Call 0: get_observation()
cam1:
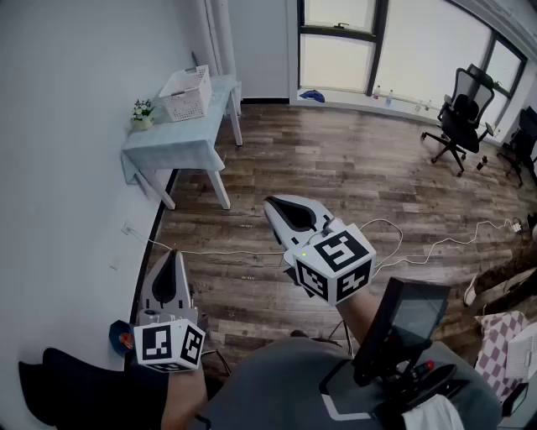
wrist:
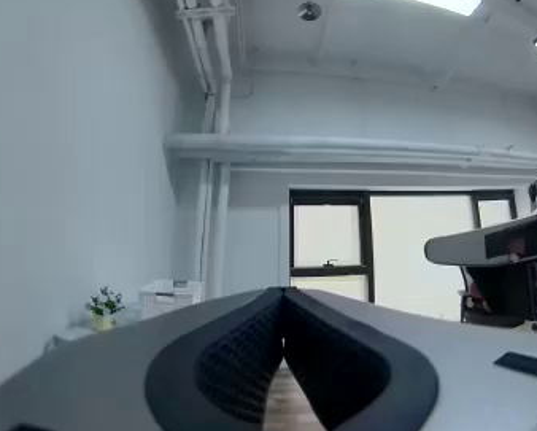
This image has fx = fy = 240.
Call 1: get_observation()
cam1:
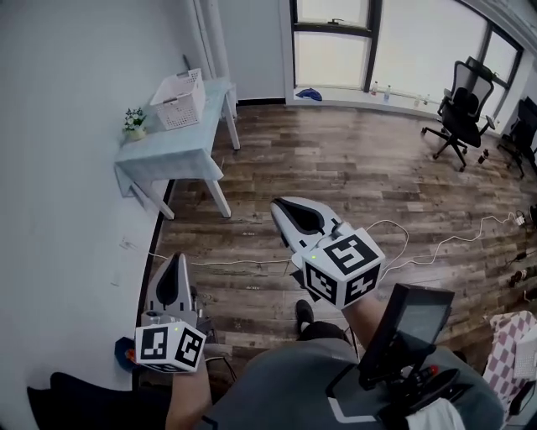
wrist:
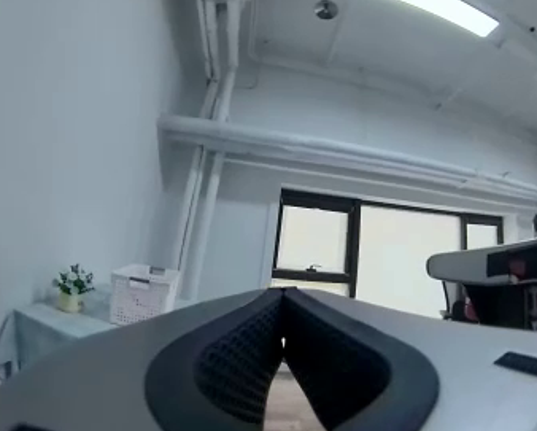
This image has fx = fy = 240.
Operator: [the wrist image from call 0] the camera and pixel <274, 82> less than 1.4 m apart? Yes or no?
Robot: no
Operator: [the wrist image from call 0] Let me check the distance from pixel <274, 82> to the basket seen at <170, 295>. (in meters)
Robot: 2.39 m
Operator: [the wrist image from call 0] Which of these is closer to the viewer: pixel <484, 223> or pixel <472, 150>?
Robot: pixel <472, 150>
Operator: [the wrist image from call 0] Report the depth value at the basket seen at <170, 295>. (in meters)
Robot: 1.03 m
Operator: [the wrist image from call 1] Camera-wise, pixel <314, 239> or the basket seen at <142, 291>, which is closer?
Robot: the basket seen at <142, 291>
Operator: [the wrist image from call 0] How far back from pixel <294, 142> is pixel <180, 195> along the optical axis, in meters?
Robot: 0.51 m
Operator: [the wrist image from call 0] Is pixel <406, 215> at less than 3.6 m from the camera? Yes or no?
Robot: yes
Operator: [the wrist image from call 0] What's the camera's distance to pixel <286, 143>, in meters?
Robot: 1.92 m
